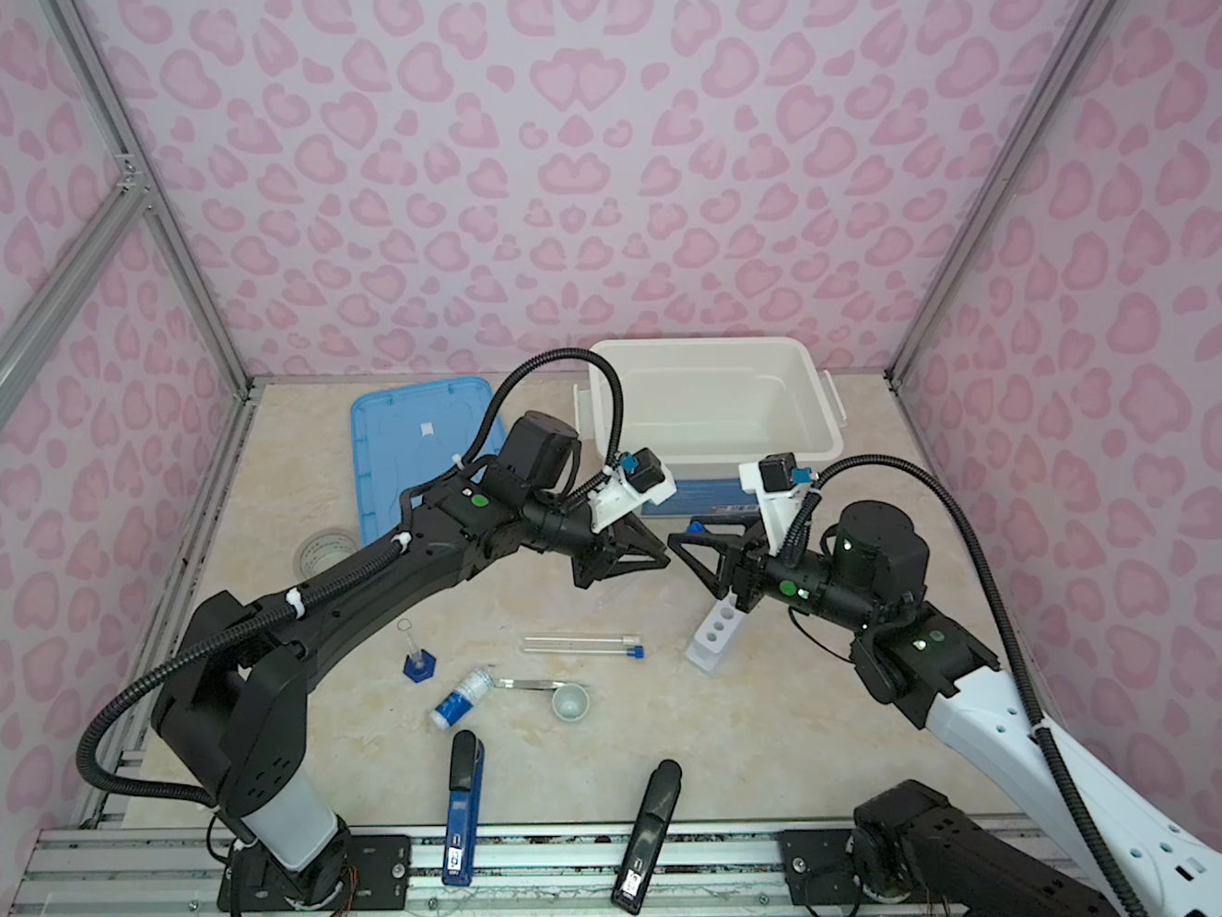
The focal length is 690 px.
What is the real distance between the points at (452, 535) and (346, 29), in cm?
65.8
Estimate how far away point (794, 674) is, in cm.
88.6
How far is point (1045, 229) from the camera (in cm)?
93.1
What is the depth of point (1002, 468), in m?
1.01
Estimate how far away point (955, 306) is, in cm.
111.0
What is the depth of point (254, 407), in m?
1.21
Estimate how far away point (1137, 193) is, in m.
0.78
